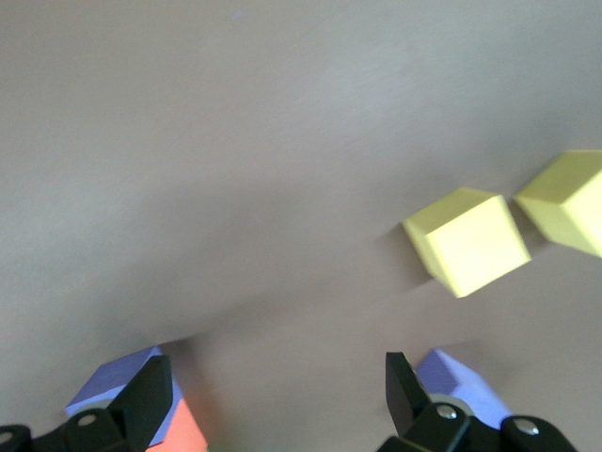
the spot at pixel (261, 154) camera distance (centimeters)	31.7
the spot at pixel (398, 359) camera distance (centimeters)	14.0
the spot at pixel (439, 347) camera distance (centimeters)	36.4
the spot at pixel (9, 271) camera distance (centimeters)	32.8
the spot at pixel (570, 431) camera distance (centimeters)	39.2
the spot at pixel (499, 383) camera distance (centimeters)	37.6
